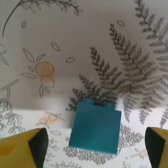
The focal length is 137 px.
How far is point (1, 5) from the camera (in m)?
0.077
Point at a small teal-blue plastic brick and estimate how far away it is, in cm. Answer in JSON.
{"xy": [95, 126], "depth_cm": 9.1}
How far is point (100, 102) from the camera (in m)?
0.107
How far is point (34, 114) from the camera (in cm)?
11.3
